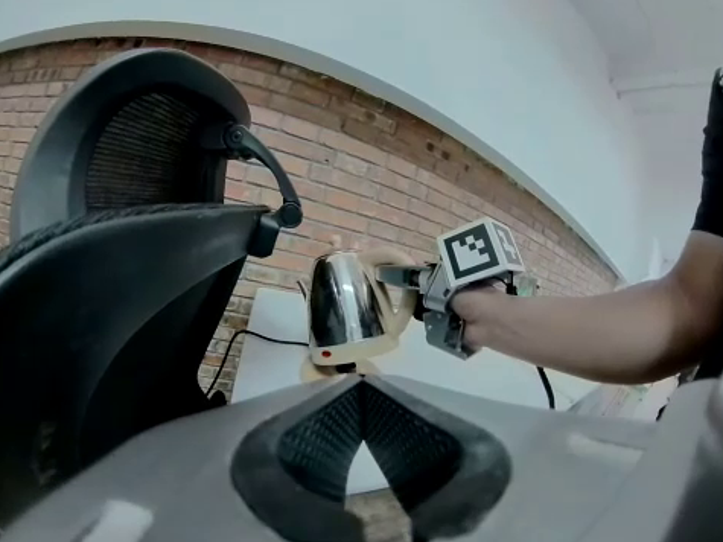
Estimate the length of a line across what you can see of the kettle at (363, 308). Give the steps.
True size ≈ 17.1 cm
Edge pixels: (363, 251), (363, 360)
Size in the image = 360 - 251 = 109 px
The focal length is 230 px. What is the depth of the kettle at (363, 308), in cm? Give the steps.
Distance = focal length × true size / size in the image = 230 × 17.1 / 109 = 36.1 cm
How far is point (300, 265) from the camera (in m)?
0.737
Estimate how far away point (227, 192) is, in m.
0.614
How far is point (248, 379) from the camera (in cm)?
32.1
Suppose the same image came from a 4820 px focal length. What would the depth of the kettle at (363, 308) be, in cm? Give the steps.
Distance = focal length × true size / size in the image = 4820 × 17.1 / 109 = 756.2 cm
